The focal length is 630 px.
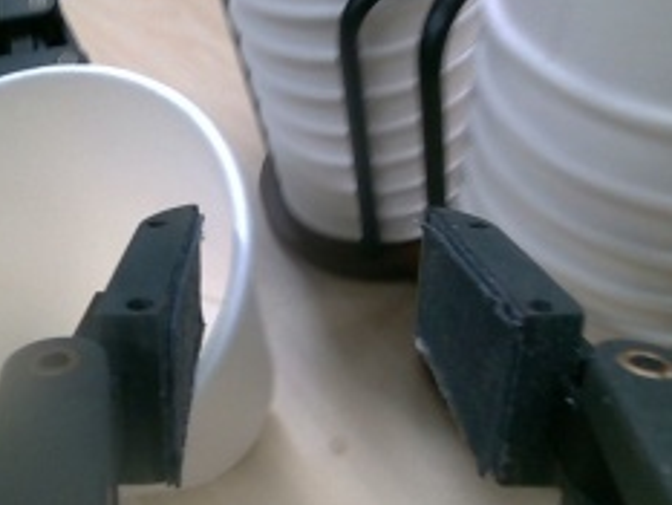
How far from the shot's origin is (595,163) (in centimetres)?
12.1

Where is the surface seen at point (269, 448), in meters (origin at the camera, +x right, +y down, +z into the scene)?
(-0.023, 0.067, 0.216)

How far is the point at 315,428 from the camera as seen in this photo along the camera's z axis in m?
0.219

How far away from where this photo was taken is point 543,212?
0.138m

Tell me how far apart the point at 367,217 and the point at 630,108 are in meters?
0.130

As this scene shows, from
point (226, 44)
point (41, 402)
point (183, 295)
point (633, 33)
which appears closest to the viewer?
point (41, 402)

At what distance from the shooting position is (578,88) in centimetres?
11.2

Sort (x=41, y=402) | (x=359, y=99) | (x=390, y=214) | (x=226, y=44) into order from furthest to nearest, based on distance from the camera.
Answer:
(x=226, y=44), (x=390, y=214), (x=359, y=99), (x=41, y=402)

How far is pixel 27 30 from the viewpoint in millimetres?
166

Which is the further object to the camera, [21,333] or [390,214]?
[390,214]

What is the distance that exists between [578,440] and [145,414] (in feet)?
0.162

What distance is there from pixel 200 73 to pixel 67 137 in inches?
9.19

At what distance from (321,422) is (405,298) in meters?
0.058

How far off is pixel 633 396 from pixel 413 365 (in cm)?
16.5

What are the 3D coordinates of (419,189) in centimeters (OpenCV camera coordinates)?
(2.9, -2.3, 22.7)

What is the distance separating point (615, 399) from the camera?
0.067 m

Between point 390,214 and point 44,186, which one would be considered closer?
point 44,186

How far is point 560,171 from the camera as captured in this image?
128 millimetres

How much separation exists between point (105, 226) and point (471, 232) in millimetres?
103

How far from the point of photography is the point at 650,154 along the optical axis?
0.370 feet

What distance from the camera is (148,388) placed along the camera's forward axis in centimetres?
7.1

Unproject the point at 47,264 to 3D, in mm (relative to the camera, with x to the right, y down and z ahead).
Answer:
(-77, 3, 160)

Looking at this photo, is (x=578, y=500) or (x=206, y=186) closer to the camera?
(x=578, y=500)
